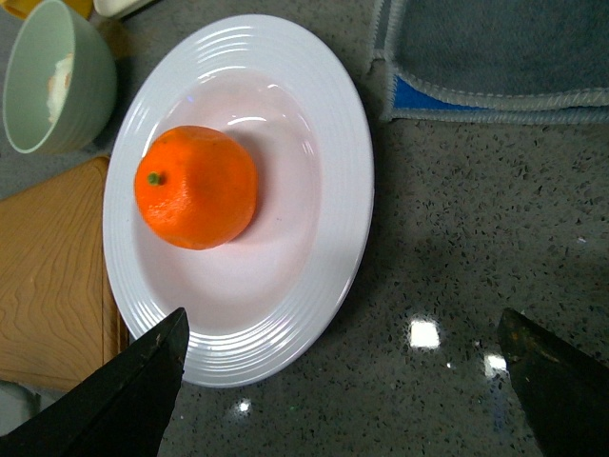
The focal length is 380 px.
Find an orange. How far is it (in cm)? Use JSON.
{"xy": [195, 185], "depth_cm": 20.3}
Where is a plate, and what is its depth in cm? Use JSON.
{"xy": [252, 76], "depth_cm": 23.8}
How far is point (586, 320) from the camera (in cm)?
15.3
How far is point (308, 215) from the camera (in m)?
0.22
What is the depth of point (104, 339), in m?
0.30
